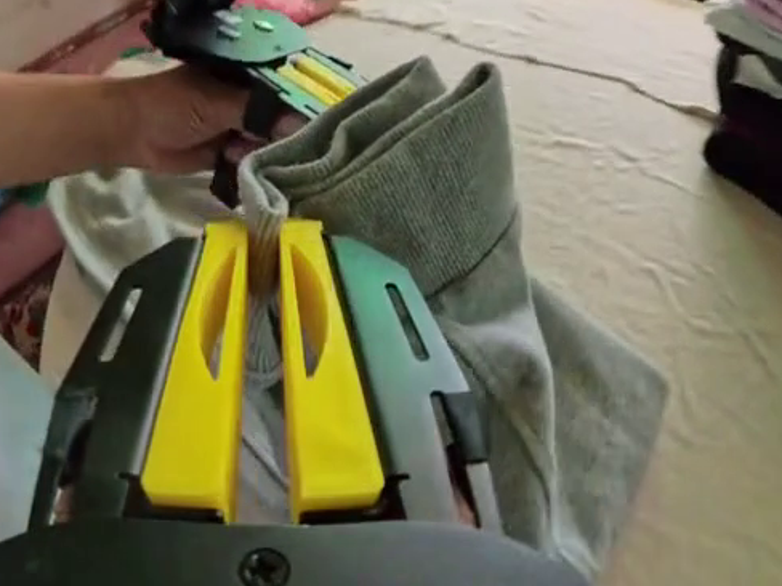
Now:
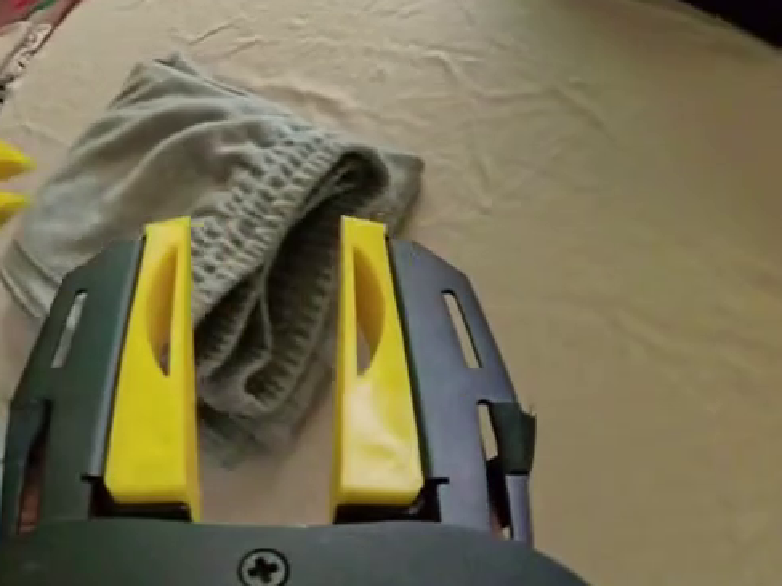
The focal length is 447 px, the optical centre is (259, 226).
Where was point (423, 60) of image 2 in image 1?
[639, 269]
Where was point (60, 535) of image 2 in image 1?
on the gripper
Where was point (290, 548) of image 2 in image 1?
on the gripper
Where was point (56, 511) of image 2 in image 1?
on the gripper
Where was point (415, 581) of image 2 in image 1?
on the gripper
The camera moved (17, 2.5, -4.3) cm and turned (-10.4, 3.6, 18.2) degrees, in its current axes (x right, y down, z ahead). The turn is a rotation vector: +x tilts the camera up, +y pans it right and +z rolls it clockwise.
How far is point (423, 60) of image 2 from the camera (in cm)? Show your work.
In image 1: (639, 269)
Lens distortion: too large to triangulate
Depth by eye: about 39.0 cm
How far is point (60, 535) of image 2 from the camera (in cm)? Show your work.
In image 1: it moves with the camera, so can't triangulate
Depth by eye: about 4.7 cm
